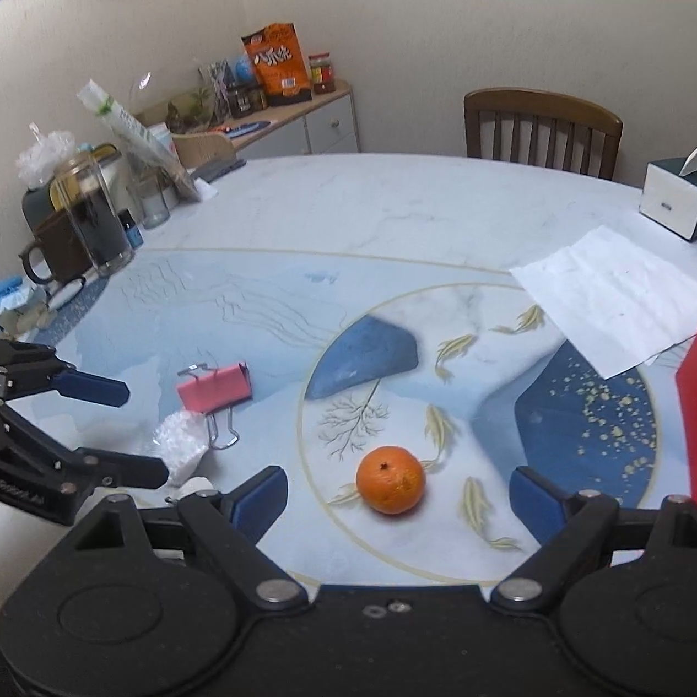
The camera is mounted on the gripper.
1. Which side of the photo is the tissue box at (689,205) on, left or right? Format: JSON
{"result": "right"}
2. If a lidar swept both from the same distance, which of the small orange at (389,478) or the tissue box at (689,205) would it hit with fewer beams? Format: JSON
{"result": "the small orange"}
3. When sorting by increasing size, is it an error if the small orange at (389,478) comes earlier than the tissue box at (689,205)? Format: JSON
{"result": "no"}
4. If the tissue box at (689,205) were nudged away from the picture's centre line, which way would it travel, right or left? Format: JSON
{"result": "right"}
